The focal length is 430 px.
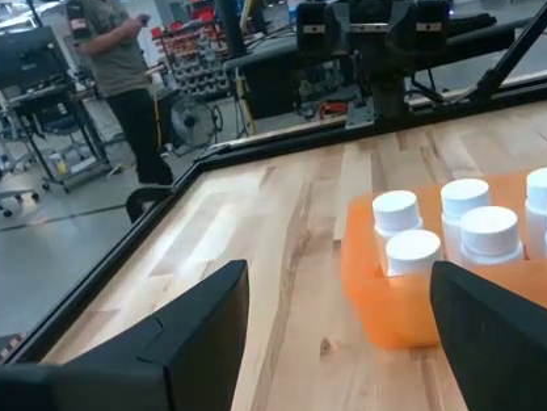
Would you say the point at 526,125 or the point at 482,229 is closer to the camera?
the point at 482,229

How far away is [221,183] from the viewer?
709 mm

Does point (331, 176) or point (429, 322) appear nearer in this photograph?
point (429, 322)

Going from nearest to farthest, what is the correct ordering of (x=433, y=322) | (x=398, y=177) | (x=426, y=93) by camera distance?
(x=433, y=322)
(x=398, y=177)
(x=426, y=93)

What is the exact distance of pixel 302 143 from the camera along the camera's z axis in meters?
0.738

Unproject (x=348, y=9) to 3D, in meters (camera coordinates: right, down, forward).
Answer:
(0.092, -0.239, 0.512)

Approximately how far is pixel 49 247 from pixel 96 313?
2564 millimetres

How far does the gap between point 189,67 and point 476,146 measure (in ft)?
11.917

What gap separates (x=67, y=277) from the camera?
231.7 centimetres

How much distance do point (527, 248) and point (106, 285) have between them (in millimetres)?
447

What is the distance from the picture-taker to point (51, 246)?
2.739 meters

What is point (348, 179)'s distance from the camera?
0.583 metres

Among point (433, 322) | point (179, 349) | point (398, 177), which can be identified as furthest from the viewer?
point (398, 177)

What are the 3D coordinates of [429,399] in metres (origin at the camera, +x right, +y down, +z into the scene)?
(0.095, 0.118, 0.251)

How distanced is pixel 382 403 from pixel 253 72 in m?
0.942

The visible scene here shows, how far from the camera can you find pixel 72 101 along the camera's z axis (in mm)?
3639

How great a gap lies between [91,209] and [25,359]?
2910mm

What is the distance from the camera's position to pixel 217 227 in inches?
22.14

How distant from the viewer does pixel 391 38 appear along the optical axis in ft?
1.689

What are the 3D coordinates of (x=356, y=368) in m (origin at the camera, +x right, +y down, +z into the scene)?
(0.057, 0.112, 0.289)

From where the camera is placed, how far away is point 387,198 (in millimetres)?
336

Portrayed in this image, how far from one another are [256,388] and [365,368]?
0.079 meters

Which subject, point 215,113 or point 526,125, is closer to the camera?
point 526,125
